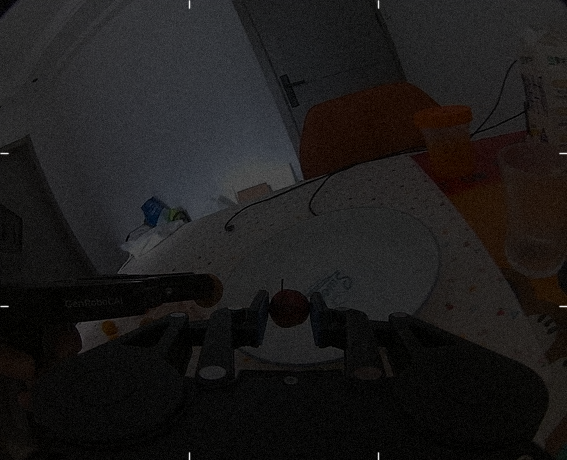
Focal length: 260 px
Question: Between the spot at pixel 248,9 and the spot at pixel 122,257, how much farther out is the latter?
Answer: 3.6 feet

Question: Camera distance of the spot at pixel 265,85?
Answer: 5.1 feet

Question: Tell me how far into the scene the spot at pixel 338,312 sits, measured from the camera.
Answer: 0.3 feet

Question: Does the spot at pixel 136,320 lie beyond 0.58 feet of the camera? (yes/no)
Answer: Yes

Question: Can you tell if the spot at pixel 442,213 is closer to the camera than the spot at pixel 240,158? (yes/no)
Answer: Yes

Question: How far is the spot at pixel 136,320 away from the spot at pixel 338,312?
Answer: 1.2 feet

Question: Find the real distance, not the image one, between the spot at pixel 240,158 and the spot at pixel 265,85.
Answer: 1.8 feet

